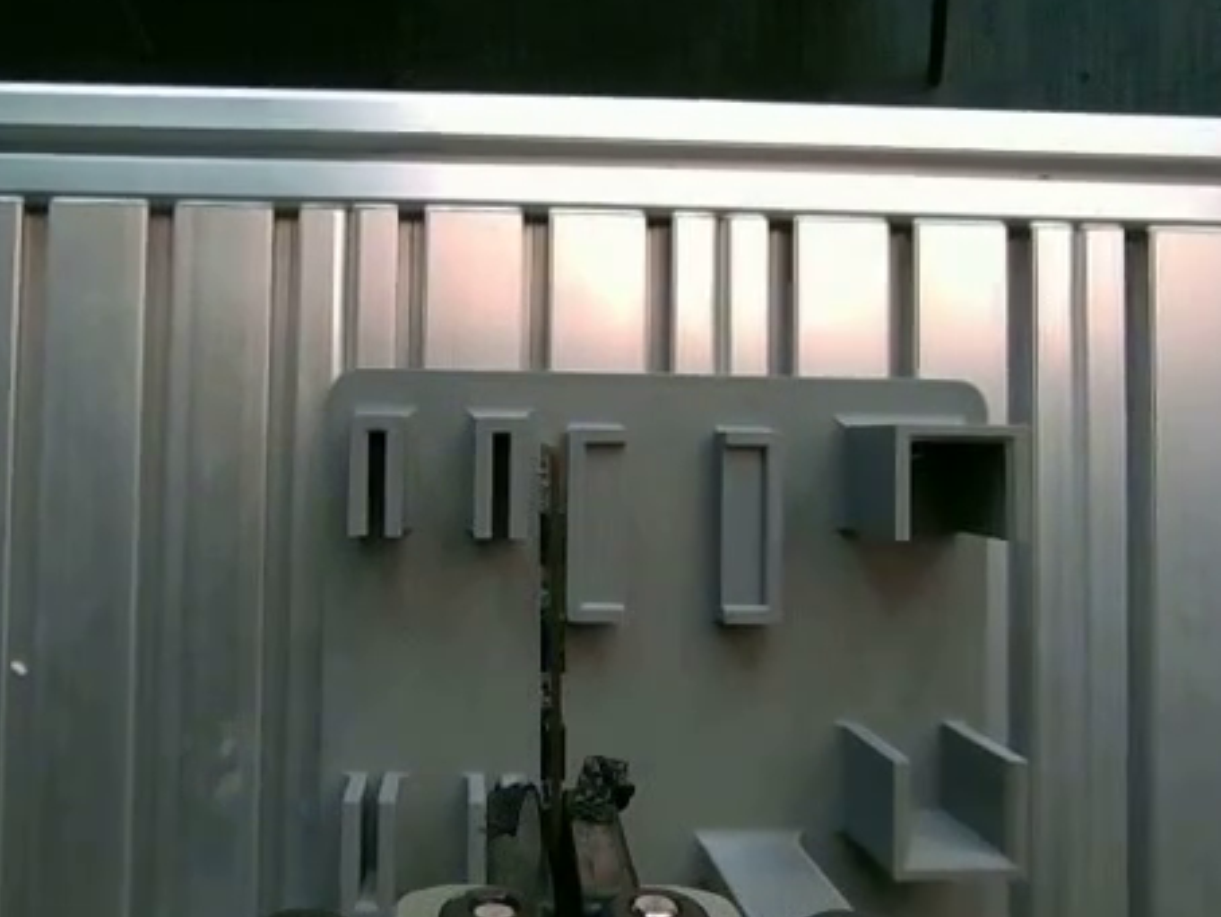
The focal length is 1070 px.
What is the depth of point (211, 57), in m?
1.156
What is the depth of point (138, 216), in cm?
33.8
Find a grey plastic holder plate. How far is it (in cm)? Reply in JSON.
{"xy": [738, 625], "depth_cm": 33.1}
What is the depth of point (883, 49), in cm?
118.5
